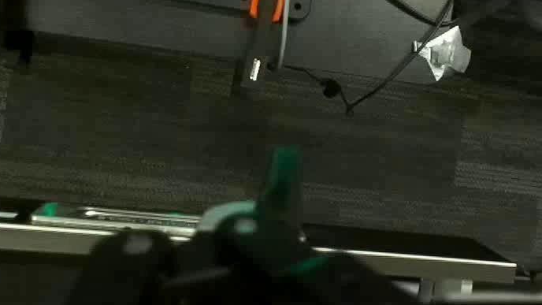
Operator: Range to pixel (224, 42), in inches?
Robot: 21 in
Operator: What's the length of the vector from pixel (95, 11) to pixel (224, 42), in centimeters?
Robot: 11 cm
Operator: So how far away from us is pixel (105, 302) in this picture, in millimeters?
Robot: 97 mm
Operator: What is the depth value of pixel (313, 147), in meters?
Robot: 1.33 m
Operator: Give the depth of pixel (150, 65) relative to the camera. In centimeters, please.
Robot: 129 cm
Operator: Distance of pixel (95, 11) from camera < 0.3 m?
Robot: Nope
